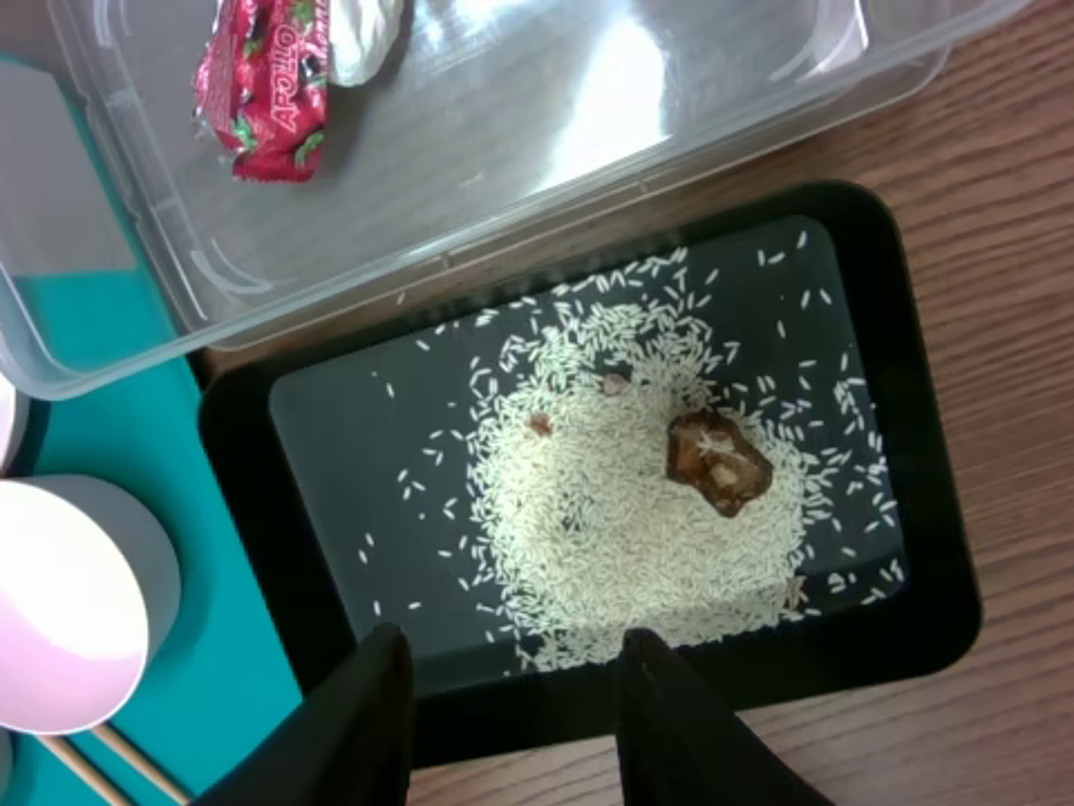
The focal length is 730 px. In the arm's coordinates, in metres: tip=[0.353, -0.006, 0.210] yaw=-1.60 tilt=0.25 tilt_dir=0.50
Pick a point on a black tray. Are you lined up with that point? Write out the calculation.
Black tray: at (920, 585)
Spot straight below the gripper: (578, 375)
Gap right in the picture ≈ 0.142 m
Gap up in the picture ≈ -0.081 m
Picture right, in the arm's axes = (cos(yaw), sin(yaw)) = (cos(-1.60), sin(-1.60)) = (-0.029, -1.000)
Picture up, in the arm's axes = (-sin(yaw), cos(yaw)) = (1.000, -0.029)
Move = gap right × picture right + gap up × picture up = 0.142 × (-0.029, -1.000) + (-0.081) × (1.000, -0.029) = (-0.085, -0.140) m
New position = tip + move = (0.353, -0.006) + (-0.085, -0.140) = (0.268, -0.146) m
Length of the move = √((-0.085)² + (-0.140)²) = 0.164 m
Lined up (within 0.02 m)? 0.164 ≥ 0.02, so no
